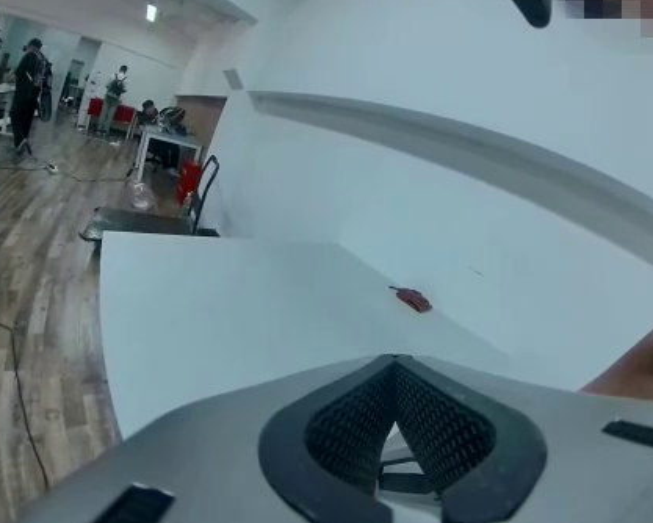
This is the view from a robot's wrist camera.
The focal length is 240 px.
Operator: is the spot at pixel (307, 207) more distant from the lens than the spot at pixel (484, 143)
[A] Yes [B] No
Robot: [A]
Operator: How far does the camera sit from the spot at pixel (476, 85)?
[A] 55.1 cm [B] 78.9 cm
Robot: [A]
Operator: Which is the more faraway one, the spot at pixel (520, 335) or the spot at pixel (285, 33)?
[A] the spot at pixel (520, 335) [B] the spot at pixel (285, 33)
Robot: [B]
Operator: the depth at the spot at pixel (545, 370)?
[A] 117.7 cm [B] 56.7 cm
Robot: [B]
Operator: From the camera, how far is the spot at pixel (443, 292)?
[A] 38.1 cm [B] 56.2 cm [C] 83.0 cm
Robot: [C]
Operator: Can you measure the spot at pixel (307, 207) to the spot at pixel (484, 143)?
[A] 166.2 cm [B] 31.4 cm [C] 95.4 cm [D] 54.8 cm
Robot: [C]
